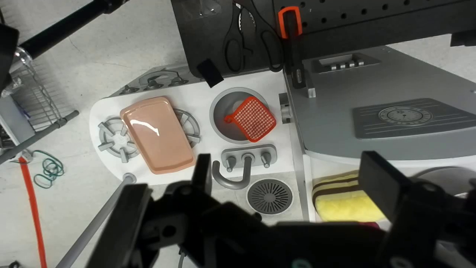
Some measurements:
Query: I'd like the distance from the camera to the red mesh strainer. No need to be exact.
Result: 29 in
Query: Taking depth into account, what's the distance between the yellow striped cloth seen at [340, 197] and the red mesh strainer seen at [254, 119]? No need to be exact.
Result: 18 in
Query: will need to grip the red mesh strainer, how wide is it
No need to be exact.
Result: 4 in
